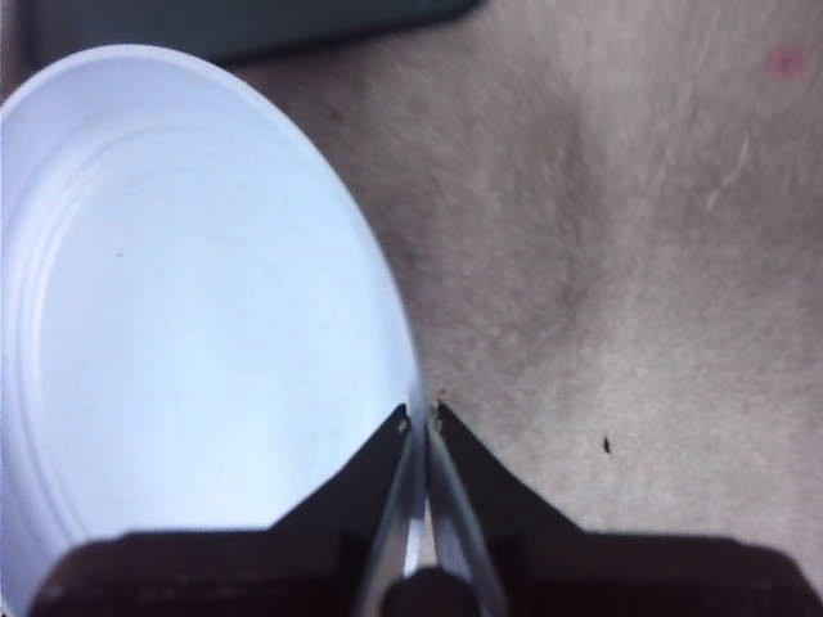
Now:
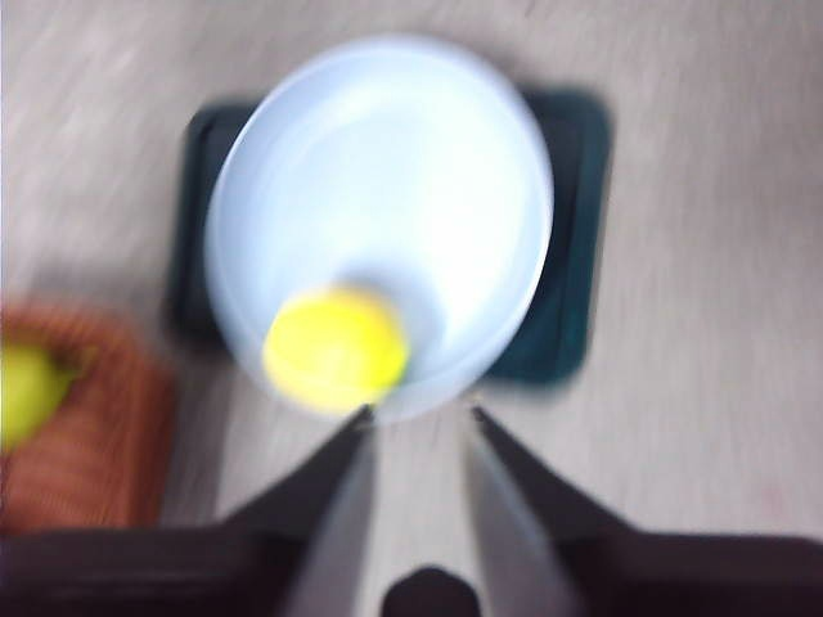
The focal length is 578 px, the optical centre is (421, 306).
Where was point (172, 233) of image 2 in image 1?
out of view
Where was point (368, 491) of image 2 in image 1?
on the gripper
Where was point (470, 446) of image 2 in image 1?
on the gripper
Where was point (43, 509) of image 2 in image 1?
out of view
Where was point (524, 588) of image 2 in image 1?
on the gripper
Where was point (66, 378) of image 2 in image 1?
out of view
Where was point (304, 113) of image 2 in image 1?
out of view
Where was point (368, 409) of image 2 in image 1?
on the gripper
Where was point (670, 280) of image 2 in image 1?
out of view
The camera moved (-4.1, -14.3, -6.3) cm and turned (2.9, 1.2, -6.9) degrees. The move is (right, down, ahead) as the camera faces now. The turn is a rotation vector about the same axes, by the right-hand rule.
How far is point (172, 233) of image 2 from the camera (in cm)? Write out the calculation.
Match in image 1: out of view, so can't triangulate
Depth ≈ 38.8 cm
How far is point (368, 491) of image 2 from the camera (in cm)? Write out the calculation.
Match in image 1: it moves with the camera, so can't triangulate
Depth ≈ 11.3 cm
